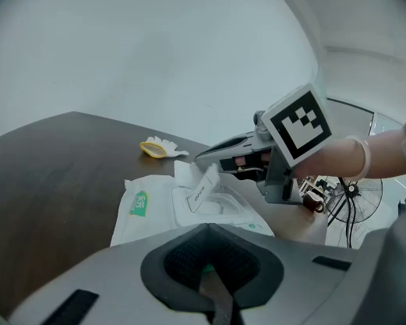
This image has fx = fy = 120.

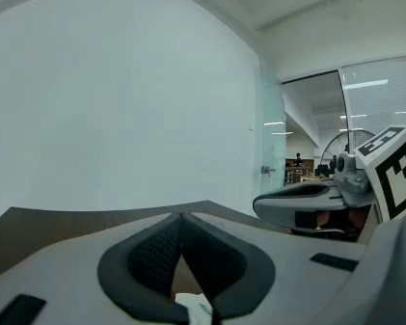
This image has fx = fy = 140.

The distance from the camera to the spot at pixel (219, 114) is 49.1 in.
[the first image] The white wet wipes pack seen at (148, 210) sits 4.7 in from the camera.
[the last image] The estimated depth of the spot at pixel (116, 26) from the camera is 22.5 in.
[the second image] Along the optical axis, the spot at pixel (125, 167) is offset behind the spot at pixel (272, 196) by 22.1 in.
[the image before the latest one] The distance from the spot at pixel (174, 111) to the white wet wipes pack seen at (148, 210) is 26.5 in.
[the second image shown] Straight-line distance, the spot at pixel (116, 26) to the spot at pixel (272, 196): 44.9 in.
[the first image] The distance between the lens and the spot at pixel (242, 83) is 30.5 in.
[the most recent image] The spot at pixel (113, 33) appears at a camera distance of 22.5 in.
